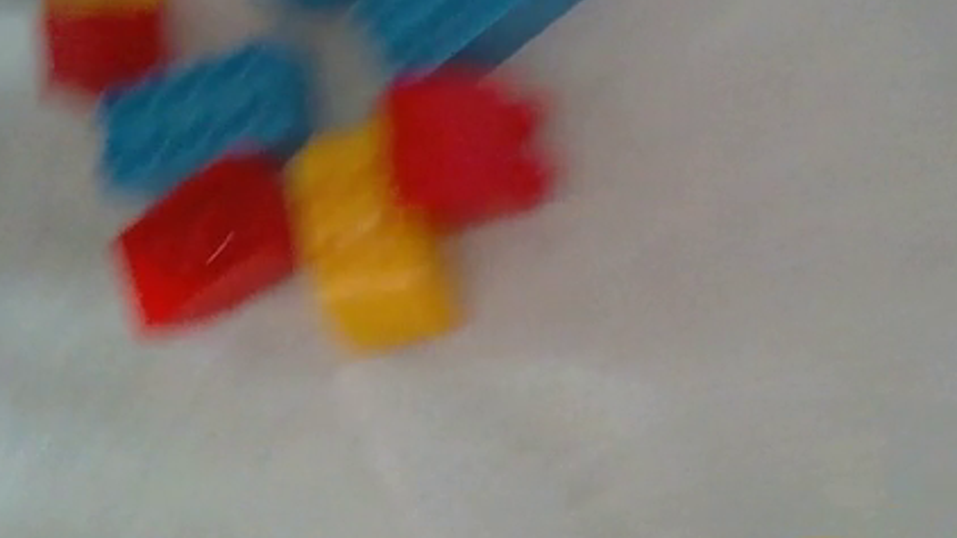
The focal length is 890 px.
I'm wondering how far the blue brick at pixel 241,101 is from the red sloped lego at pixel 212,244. 4.1 cm.
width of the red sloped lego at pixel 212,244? 5.1 cm.
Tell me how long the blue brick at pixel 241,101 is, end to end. 6.4 cm.
